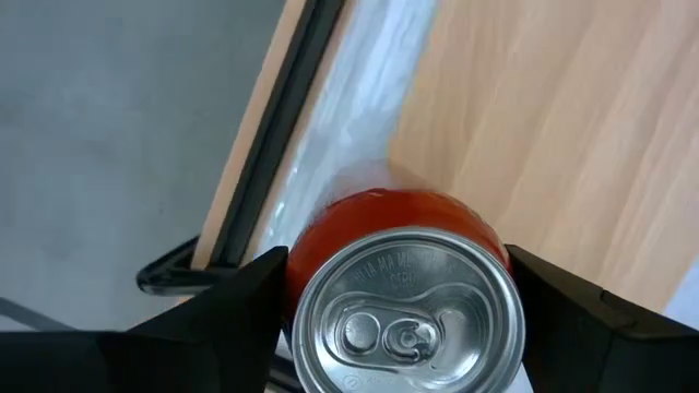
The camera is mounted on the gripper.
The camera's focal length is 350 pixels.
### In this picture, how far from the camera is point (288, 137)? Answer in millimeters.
About 246mm.

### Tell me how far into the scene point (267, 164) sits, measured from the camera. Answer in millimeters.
About 248mm.

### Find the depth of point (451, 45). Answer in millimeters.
About 192mm.

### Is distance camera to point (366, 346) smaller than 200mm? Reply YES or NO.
YES.

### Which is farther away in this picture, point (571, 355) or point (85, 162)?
Point (85, 162).

